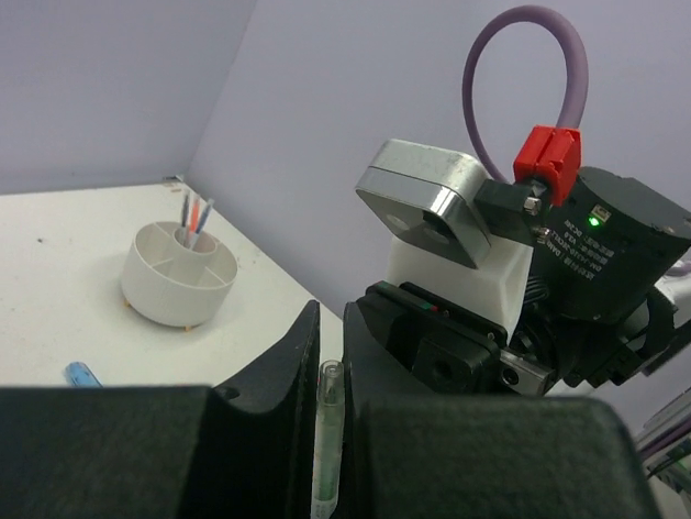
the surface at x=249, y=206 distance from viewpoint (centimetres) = 95.3
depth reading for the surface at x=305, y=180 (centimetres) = 88.0
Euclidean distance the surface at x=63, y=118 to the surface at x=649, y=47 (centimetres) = 87.9
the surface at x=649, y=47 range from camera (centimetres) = 58.0
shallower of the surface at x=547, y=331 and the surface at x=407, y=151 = surface at x=407, y=151
